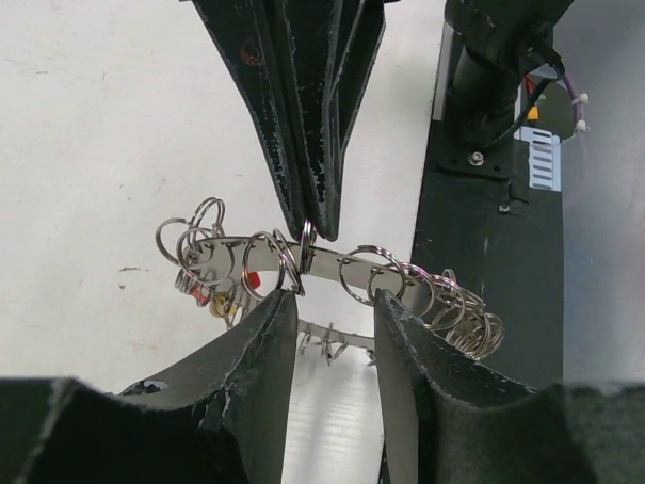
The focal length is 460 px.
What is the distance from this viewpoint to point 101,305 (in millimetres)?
384

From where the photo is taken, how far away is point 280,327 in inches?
4.36

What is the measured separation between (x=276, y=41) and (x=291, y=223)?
0.160 ft

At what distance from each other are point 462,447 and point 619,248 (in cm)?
42.5

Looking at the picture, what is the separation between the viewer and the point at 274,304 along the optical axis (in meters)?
0.125

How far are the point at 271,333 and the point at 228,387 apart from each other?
0.031m

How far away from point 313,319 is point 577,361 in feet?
0.691

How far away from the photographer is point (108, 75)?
0.486 metres

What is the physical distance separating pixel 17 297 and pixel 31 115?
191 millimetres

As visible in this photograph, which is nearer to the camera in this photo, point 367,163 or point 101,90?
point 367,163

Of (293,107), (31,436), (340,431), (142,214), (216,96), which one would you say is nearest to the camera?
(31,436)

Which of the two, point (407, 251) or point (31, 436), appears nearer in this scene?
point (31, 436)

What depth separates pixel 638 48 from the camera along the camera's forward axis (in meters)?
0.498

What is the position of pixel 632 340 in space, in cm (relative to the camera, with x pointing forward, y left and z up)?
(36.1, -25.0, -7.9)

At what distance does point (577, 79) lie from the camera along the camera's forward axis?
1.576 ft

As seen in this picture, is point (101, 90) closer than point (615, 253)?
No

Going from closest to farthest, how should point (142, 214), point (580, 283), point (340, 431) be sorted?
point (340, 431)
point (580, 283)
point (142, 214)

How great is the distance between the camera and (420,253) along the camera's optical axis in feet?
1.302

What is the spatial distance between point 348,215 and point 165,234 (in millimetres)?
161

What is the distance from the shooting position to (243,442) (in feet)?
0.225

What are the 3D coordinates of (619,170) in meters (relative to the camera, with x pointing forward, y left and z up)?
(0.430, -0.285, 0.069)

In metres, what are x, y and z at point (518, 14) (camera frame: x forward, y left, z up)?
(0.334, -0.145, 0.168)

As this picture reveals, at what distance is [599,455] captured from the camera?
0.030m
